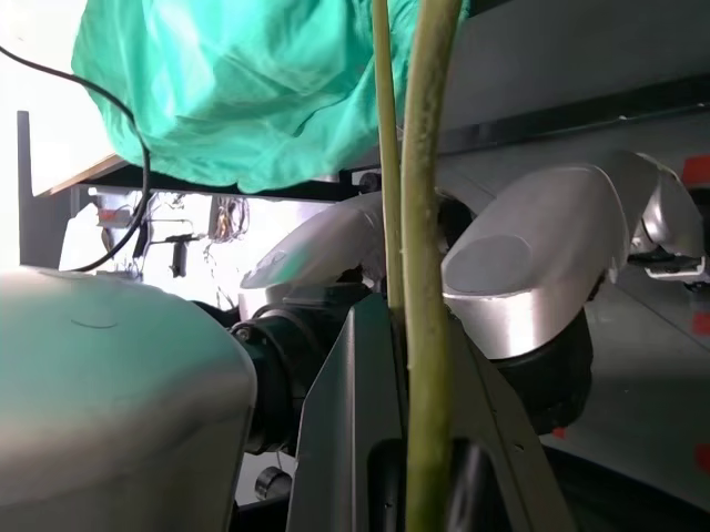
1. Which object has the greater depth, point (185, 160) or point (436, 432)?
point (185, 160)
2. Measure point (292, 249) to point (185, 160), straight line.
approximately 12.5 cm
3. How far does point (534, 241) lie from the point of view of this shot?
approximately 26.5 cm
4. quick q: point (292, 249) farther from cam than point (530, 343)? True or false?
true
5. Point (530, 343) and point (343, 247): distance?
approximately 23.7 cm
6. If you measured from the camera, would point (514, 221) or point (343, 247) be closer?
point (514, 221)
